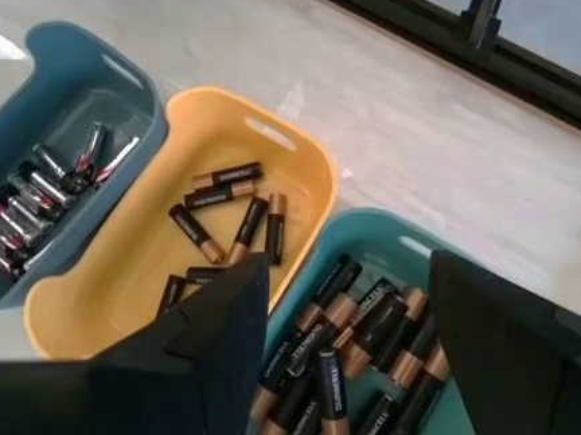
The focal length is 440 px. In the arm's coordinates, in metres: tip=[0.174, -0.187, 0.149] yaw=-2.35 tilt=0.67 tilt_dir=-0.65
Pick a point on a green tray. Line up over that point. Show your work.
Green tray: at (351, 339)
Going straight down, the gripper lands at: (354, 310)
Offset right in the image ≈ -0.002 m
Offset up in the image ≈ -0.014 m
Image right, in the arm's axes = (cos(yaw), sin(yaw)) = (cos(-2.35), sin(-2.35)) = (-0.703, -0.711)
Image up, in the arm's axes = (-sin(yaw), cos(yaw)) = (0.711, -0.703)
Move = offset right × image right + offset up × image up = -0.002 × (-0.703, -0.711) + (-0.014) × (0.711, -0.703) = (-0.009, 0.011) m
New position = tip + move = (0.174, -0.187) + (-0.009, 0.011) = (0.165, -0.176) m
Length of the move = √((-0.009)² + 0.011²) = 0.014 m
Lined up before the move (within 0.02 m)? 0.014 < 0.02, so yes
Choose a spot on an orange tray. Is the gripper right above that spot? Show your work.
Orange tray: at (223, 218)
Going straight down, the gripper lands at: (354, 310)
Offset right in the image ≈ -0.078 m
Offset up in the image ≈ 0.056 m
Image right, in the arm's axes = (cos(yaw), sin(yaw)) = (cos(-2.35), sin(-2.35)) = (-0.703, -0.711)
Image up, in the arm's axes = (-sin(yaw), cos(yaw)) = (0.711, -0.703)
Move = offset right × image right + offset up × image up = -0.078 × (-0.703, -0.711) + 0.056 × (0.711, -0.703) = (0.095, 0.016) m
New position = tip + move = (0.174, -0.187) + (0.095, 0.016) = (0.269, -0.171) m
Length of the move = √(0.095² + 0.016²) = 0.096 m
Lined up (within 0.02 m)? 0.096 ≥ 0.02, so no
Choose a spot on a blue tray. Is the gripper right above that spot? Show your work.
Blue tray: at (30, 196)
Going straight down, the gripper lands at: (354, 310)
Offset right in the image ≈ -0.203 m
Offset up in the image ≈ 0.070 m
Image right, in the arm's axes = (cos(yaw), sin(yaw)) = (cos(-2.35), sin(-2.35)) = (-0.703, -0.711)
Image up, in the arm's axes = (-sin(yaw), cos(yaw)) = (0.711, -0.703)
Move = offset right × image right + offset up × image up = -0.203 × (-0.703, -0.711) + 0.070 × (0.711, -0.703) = (0.192, 0.095) m
New position = tip + move = (0.174, -0.187) + (0.192, 0.095) = (0.366, -0.092) m
Length of the move = √(0.192² + 0.095²) = 0.214 m
Lined up (within 0.02 m)? 0.214 ≥ 0.02, so no
